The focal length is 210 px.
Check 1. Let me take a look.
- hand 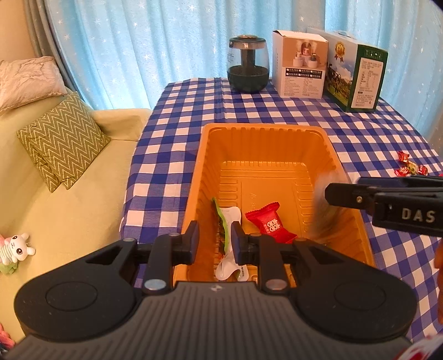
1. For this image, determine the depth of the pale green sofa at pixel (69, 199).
767 mm.
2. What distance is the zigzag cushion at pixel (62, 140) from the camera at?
785 mm.
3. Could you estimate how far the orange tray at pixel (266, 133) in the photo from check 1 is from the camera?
334 mm.
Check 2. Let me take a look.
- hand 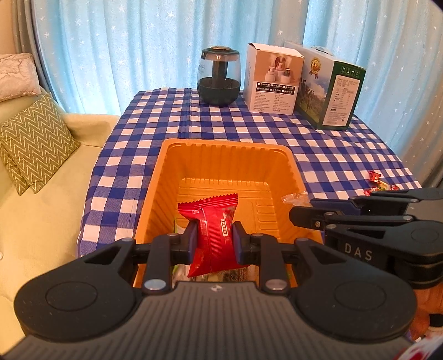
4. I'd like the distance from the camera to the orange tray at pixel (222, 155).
336 mm.
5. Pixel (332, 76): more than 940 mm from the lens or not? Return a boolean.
False
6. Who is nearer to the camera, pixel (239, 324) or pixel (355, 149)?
Pixel (239, 324).
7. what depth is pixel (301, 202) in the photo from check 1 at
299 mm.
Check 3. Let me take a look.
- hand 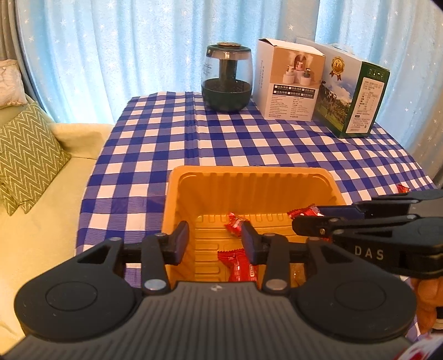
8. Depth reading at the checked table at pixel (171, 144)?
384 mm.
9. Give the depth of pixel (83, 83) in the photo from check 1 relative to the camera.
971 mm.
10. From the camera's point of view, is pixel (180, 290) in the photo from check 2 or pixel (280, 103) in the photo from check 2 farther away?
Pixel (280, 103) in the photo from check 2.
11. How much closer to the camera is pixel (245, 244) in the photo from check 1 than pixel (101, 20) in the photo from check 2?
535 mm.
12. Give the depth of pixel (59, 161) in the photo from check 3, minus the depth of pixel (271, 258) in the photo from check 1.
693 mm.
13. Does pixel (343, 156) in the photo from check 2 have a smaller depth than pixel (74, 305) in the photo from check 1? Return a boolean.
False
